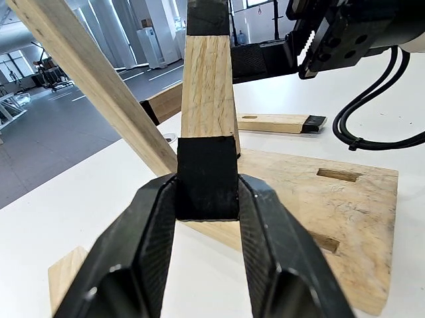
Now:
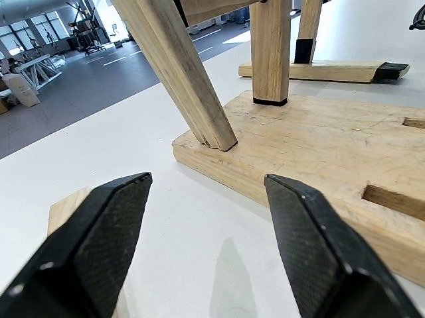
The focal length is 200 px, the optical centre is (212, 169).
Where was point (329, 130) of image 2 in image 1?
[269, 181]
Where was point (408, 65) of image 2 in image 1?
[325, 118]
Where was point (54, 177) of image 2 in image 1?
[41, 236]
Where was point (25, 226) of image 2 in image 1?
[22, 287]
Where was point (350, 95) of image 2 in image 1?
[288, 143]
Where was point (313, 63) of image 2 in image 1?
[258, 119]
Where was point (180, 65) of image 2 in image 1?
[155, 154]
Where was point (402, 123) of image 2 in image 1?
[316, 173]
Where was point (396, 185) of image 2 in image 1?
[309, 225]
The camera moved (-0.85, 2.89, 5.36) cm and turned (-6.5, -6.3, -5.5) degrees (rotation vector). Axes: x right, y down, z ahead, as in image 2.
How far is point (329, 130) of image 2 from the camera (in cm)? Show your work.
Same point in image 1: (269, 181)
Lens distortion: small
Without the rotation = (269, 181) rotated by (6.5, 6.3, 5.5) degrees = (293, 165)
Disparity in x = 293 - 329 = -36 px
Pixels from centre = 293 - 212 = 81 px
Depth = (focal length * move right - pixels from centre * move ahead) / disparity = (200 * (-0.85) - 81 * 5.36) / (-36) = (-170 - 434.16) / (-36) = -604.16 / (-36) = 16.8 cm
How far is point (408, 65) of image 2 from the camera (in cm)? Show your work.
Same point in image 1: (325, 118)
Lens distortion: small
Without the rotation = (325, 118) rotated by (6.5, 6.3, 5.5) degrees = (367, 102)
Disparity in x = 367 - 408 = -41 px
Pixels from centre = 367 - 212 = 155 px
Depth = (focal length * move right - pixels from centre * move ahead) / disparity = (200 * (-0.85) - 155 * 5.36) / (-41) = (-170 - 830.8) / (-41) = -1000.8 / (-41) = 24.4 cm
